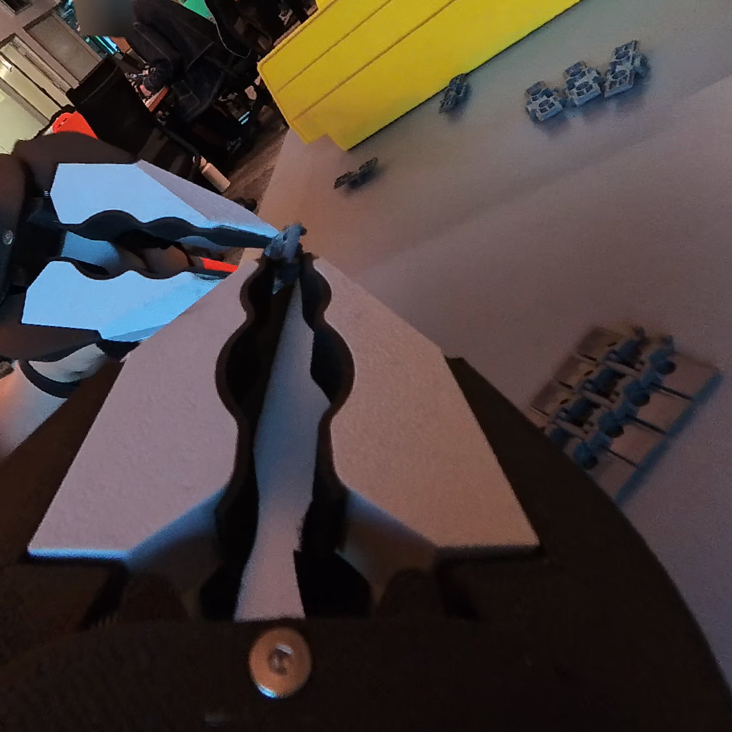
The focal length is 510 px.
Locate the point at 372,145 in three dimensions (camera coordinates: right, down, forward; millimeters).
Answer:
(1, -180, 399)

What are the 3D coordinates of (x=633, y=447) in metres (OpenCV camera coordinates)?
(0.073, 0.021, 0.165)

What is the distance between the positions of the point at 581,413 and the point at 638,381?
0.02m

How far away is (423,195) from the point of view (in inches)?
12.23

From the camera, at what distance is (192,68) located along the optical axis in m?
2.70

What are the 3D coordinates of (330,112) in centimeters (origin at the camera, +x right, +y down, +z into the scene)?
(-3.1, -20.3, 38.5)

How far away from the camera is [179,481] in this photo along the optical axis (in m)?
0.07

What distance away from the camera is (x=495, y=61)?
351 mm

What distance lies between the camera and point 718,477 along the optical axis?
15.0 centimetres

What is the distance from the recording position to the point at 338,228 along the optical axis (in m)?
0.35

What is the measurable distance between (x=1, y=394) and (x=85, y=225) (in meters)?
0.29

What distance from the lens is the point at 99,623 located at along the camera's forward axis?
5.8cm

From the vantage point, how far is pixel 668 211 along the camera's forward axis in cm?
20.2

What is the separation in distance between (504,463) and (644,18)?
0.31 m

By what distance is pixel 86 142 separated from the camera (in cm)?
17.6
